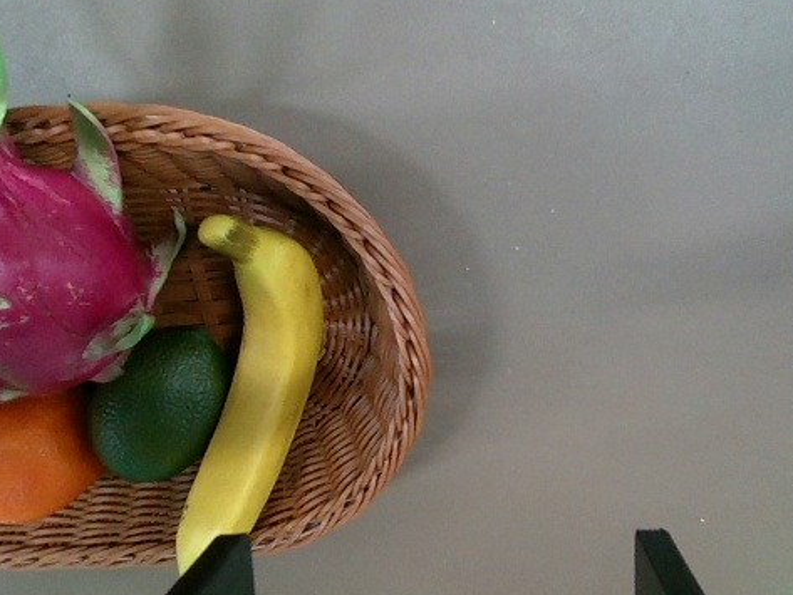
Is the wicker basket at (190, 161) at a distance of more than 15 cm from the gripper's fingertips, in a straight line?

yep

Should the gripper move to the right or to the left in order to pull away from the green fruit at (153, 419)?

right

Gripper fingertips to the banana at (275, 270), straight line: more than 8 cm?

yep

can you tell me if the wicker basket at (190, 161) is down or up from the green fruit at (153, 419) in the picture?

up

